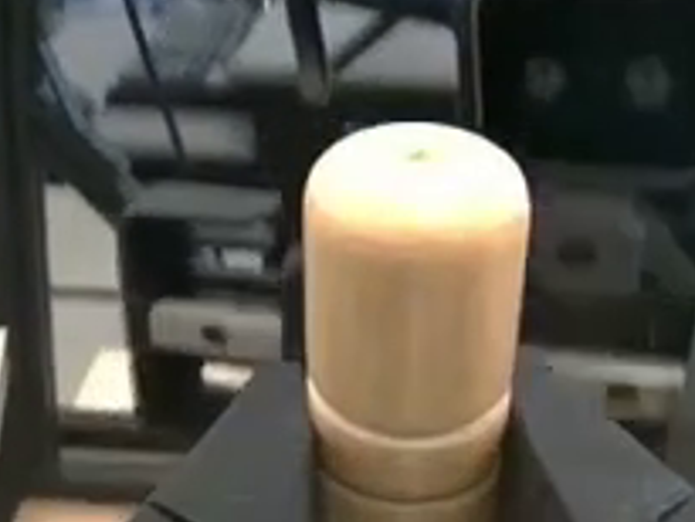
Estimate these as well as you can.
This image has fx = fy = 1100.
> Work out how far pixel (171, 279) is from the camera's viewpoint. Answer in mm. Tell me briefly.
The image puts pixel (171, 279) at a depth of 227mm.
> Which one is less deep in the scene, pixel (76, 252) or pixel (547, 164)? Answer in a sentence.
Between pixel (76, 252) and pixel (547, 164), the one closer to the camera is pixel (547, 164).
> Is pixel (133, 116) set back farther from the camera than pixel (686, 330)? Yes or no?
Yes
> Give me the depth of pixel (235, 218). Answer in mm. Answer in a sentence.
Seen from the camera, pixel (235, 218) lies at a depth of 224mm.
